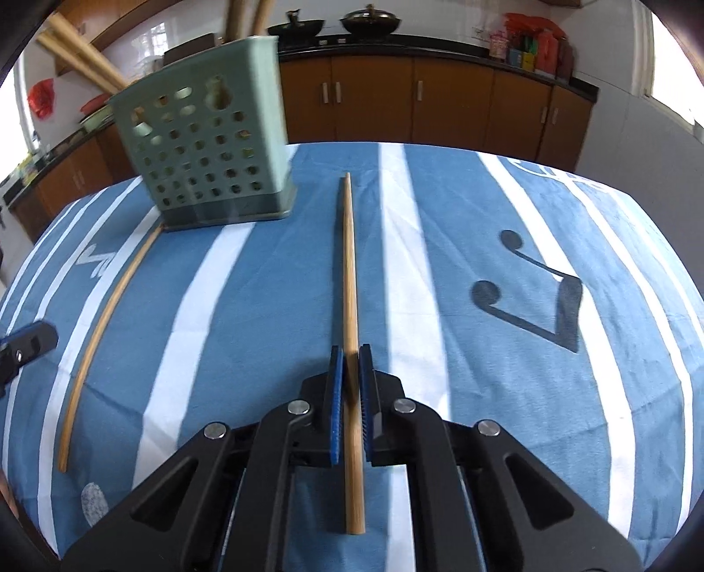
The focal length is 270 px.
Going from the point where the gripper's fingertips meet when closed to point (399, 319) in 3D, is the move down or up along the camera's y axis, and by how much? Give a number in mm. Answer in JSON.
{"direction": "up", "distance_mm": 19}

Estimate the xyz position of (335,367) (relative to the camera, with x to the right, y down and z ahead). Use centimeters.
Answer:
(-0.6, 3.0, 9.7)

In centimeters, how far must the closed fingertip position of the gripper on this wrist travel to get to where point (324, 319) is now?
2.8

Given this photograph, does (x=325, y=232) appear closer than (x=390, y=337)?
No

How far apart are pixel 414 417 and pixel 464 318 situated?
0.287 feet

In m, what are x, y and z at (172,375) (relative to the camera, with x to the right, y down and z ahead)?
(-0.099, 0.050, 0.121)

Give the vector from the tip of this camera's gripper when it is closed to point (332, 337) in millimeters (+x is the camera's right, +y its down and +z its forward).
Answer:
(-11, -10, 7)

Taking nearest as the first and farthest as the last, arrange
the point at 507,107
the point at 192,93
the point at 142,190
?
1. the point at 192,93
2. the point at 142,190
3. the point at 507,107

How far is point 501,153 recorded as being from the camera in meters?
1.199

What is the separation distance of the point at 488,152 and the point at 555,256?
53.86 inches

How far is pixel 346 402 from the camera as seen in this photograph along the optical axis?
10.9cm

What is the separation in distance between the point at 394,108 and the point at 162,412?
4.410 feet

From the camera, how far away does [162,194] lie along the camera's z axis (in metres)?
0.179

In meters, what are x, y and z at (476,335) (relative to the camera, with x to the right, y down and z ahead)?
(0.067, 0.027, 0.134)

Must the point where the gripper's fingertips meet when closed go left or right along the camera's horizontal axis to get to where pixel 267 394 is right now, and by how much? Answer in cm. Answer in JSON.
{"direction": "left", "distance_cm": 4.1}

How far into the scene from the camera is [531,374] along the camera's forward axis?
0.379 ft

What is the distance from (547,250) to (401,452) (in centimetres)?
20.0

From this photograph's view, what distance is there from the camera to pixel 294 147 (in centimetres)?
30.3

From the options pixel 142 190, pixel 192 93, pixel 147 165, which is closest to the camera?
pixel 192 93

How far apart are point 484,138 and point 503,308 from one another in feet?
4.603

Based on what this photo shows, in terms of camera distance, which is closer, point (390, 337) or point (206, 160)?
point (390, 337)

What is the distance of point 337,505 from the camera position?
0.277ft

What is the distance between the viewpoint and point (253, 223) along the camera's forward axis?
20.4 centimetres

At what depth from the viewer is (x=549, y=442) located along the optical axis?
90 mm

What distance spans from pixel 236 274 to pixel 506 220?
0.710 ft

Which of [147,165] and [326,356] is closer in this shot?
[326,356]

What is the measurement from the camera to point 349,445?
0.099 metres
